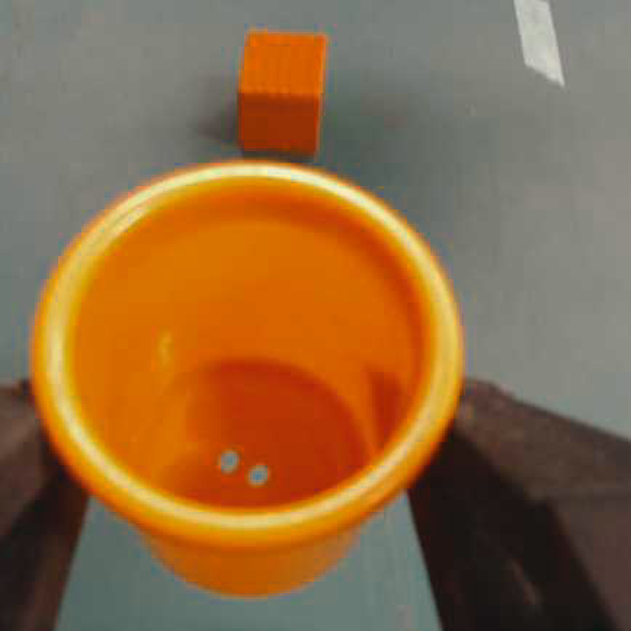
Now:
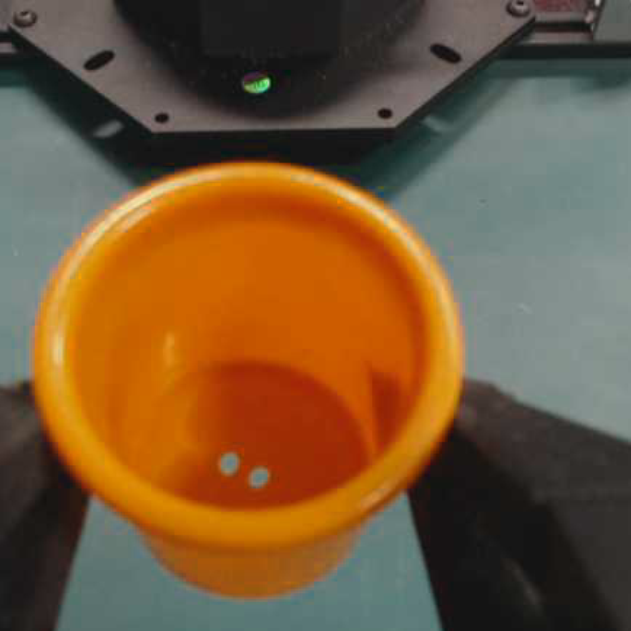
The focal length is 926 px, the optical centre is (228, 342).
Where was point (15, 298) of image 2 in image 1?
out of view
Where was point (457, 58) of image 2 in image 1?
out of view
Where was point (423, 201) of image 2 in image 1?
out of view
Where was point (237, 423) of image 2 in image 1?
moved
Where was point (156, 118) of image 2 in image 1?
out of view
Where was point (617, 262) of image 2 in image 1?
out of view
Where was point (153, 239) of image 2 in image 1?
moved
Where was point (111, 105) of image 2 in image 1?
out of view
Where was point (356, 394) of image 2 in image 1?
moved
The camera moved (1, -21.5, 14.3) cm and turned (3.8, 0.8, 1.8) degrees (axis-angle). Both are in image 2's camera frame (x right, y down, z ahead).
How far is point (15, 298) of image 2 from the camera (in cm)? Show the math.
In image 1: out of view, so can't triangulate
Estimated depth ≈ 28.5 cm
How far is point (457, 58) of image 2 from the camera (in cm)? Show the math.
In image 1: out of view, so can't triangulate
Estimated depth ≈ 31.7 cm
